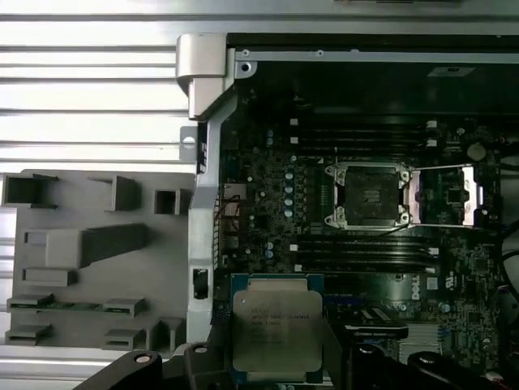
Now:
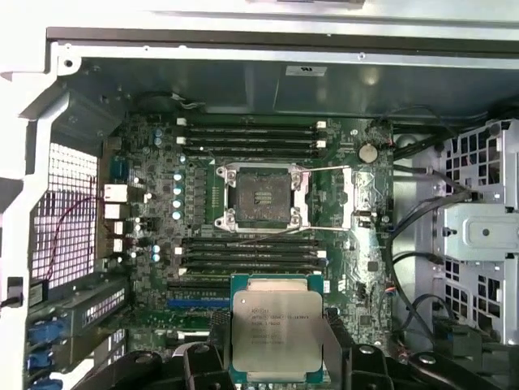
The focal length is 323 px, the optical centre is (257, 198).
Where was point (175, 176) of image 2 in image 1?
[287, 175]
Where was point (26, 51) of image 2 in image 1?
[206, 57]
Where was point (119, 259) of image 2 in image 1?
[234, 256]
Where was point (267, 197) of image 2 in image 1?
[375, 195]
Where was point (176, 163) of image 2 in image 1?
[285, 162]
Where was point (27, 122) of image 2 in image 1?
[197, 123]
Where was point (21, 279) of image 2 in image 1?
[204, 271]
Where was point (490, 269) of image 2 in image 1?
out of view
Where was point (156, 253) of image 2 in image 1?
[270, 249]
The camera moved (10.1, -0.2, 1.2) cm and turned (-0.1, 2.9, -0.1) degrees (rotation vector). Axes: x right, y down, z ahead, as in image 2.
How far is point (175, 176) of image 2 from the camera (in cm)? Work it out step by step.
In image 1: (287, 175)
Lens distortion: small
Corrected for the turn = (287, 175) rotated by (0.1, -2.9, 0.1) degrees = (271, 175)
Parallax in x = 271 - 175 = 96 px
Pixels from centre = 271 - 257 = 14 px
Depth = (focal length * move right - pixels from centre * move ahead) / parallax = (323 * 10.1 - 14 * 1.2) / 96 = (3262.3 - 16.8) / 96 = 3245.5 / 96 = 33.8 cm
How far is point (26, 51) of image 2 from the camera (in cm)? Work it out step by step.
In image 1: (206, 57)
Lens distortion: small
Corrected for the turn = (206, 57) rotated by (0.1, -2.9, 0.1) degrees = (189, 55)
Parallax in x = 189 - 26 = 163 px
Pixels from centre = 189 - 257 = -68 px
Depth = (focal length * move right - pixels from centre * move ahead) / parallax = (323 * 10.1 - (-68) * 1.2) / 163 = (3262.3 - (-81.6)) / 163 = 3343.9 / 163 = 20.5 cm
